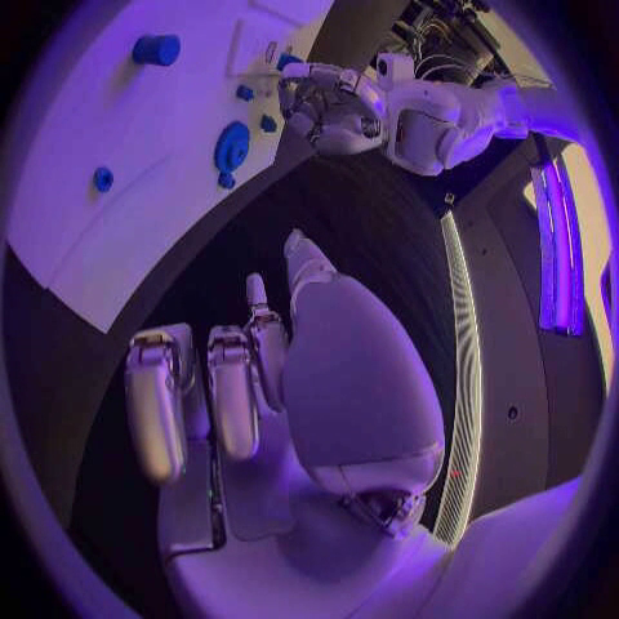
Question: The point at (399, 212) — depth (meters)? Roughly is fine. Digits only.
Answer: 1.40

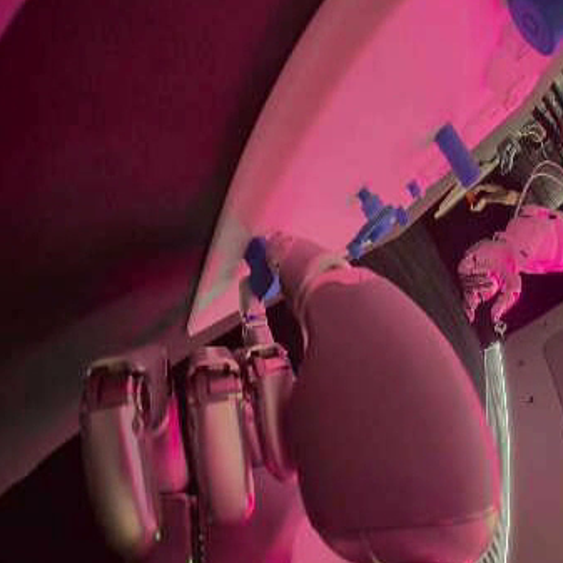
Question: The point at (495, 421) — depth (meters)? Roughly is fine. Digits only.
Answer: 1.20

